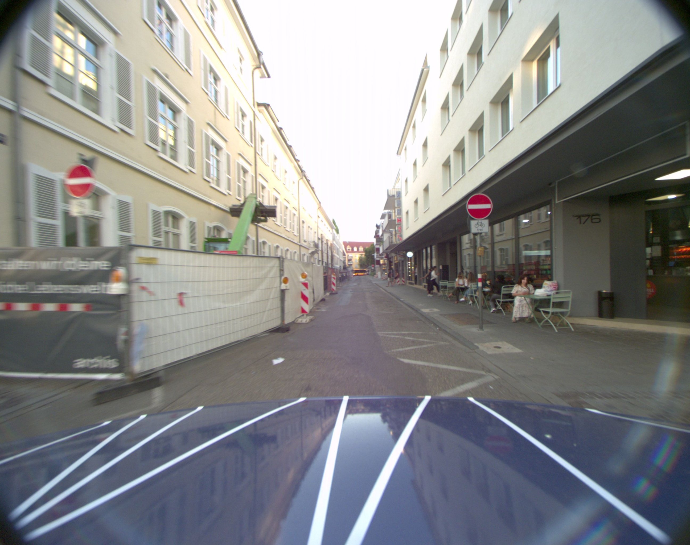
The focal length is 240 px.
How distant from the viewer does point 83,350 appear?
3165mm

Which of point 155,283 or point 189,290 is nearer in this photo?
point 155,283

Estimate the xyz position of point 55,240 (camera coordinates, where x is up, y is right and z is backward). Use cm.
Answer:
(77, -652, -544)

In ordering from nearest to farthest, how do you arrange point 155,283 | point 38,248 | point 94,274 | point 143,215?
point 94,274 < point 155,283 < point 38,248 < point 143,215

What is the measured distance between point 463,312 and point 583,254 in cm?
386

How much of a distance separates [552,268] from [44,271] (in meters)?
9.49

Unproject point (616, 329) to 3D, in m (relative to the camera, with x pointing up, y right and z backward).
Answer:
(-1.18, 5.90, -5.30)

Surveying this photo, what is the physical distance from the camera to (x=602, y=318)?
5416 millimetres

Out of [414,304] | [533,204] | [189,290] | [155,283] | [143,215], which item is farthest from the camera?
[414,304]

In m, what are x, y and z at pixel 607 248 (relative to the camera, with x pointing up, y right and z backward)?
(0.61, 5.98, -5.56)

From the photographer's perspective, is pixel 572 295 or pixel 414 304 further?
pixel 414 304

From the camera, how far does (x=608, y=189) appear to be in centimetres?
459

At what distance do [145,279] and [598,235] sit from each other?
8.93 meters

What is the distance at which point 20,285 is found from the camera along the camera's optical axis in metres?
3.18

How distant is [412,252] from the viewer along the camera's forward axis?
72.4 ft

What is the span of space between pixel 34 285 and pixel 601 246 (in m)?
10.2

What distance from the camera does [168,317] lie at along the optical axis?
12.3 ft

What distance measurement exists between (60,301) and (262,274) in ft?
10.3

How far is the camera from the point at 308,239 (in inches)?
1262

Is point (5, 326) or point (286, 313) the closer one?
point (5, 326)

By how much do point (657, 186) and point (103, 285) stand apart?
9155 mm

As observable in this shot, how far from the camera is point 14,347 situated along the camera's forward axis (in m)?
3.24

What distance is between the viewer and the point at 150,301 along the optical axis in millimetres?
3505
